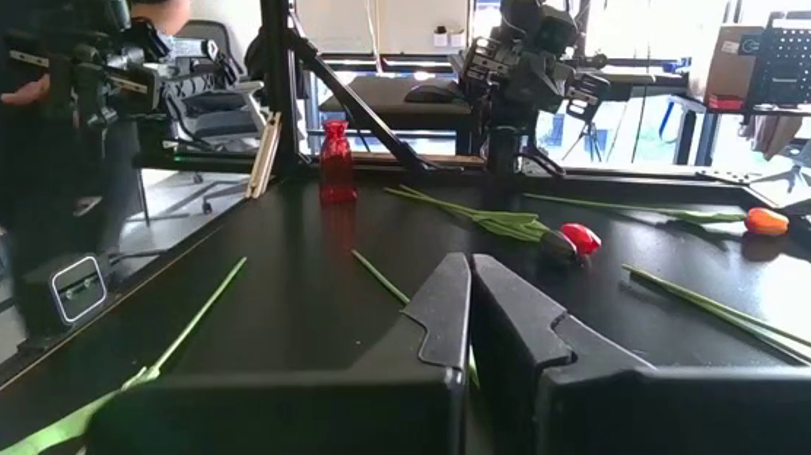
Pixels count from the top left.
Input: Horizontal and vertical move so the jaws point at the green stem seen at x=680, y=292 (meters)? Return JSON. Count right and up as positive.
Output: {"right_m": 0.229, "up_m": -0.195}
Input: Robot, how far forward along the gripper's pointing direction is the green stem seen at x=680, y=292 from your fingertips (meters)? Return JSON.
Output: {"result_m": 0.298}
